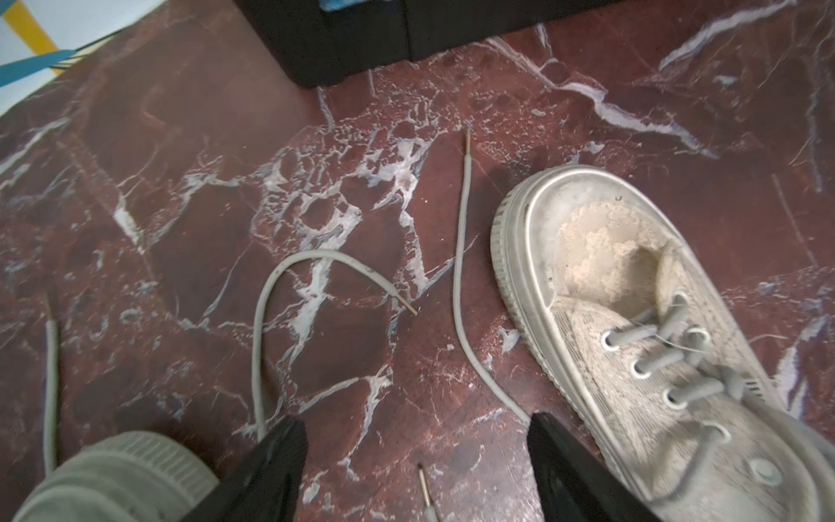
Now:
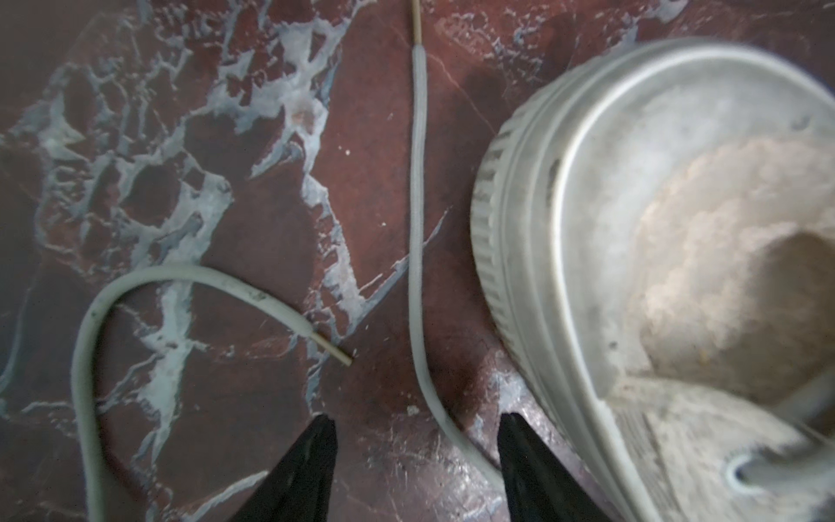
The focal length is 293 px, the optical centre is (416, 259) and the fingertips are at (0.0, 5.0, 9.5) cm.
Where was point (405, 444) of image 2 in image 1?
[444, 368]
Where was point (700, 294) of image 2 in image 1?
[600, 274]
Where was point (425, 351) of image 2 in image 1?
[461, 311]
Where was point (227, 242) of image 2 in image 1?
[354, 241]
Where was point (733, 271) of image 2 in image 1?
[615, 265]
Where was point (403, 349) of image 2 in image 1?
[448, 309]
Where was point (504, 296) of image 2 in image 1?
[505, 267]
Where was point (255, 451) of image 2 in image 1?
[352, 364]
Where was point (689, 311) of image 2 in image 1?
[595, 282]
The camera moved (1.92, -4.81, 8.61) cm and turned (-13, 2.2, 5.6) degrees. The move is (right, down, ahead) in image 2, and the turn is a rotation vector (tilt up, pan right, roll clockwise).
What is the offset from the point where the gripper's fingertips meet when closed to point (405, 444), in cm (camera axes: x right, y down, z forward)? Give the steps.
In image 1: (444, 368)
Lens distortion: small
Corrected for the turn = (444, 368) rotated by (13, -2.2, -5.6) degrees = (438, 294)
Parallax in y = 294 - 444 = -150 px
Pixels from centre = 294 - 259 = 35 px
Depth = (focal length * move down - pixels from centre * move ahead) / parallax = (293 * (-4.81) - 35 * 8.61) / (-150) = (-1409.33 - 301.35) / (-150) = -1710.68 / (-150) = 11.4 cm
Right of the camera: about -0.4 cm
Down from the camera: about 6.7 cm
Offset = (right, down, depth) - fingertips = (-0.4, 6.7, 11.4) - (0.0, 5.0, 9.5) = (-0.4, 1.7, 1.9) cm
Between the fingers? no
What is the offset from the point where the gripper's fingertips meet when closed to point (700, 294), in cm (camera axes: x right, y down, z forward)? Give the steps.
In image 1: (600, 274)
Lens distortion: small
Corrected for the turn = (600, 274) rotated by (13, -2.2, -5.6) degrees = (586, 190)
Parallax in x = 586 - 700 = -114 px
Pixels from centre = 586 - 416 = 170 px
Depth = (focal length * move right - pixels from centre * move ahead) / parallax = (293 * 1.92 - 170 * 8.61) / (-114) = (562.56 - 1463.7) / (-114) = -901.14 / (-114) = 7.9 cm
Right of the camera = (x - centre x) * depth / focal length = (700 - 416) * 7.9 / 293 = 7.7 cm
Down from the camera = (y - centre y) * depth / focal length = (294 - 259) * 7.9 / 293 = 0.9 cm
Offset = (right, down, depth) - fingertips = (7.7, 0.9, 7.9) - (0.0, 5.0, 9.5) = (7.7, -4.1, -1.6) cm
Between the fingers? no
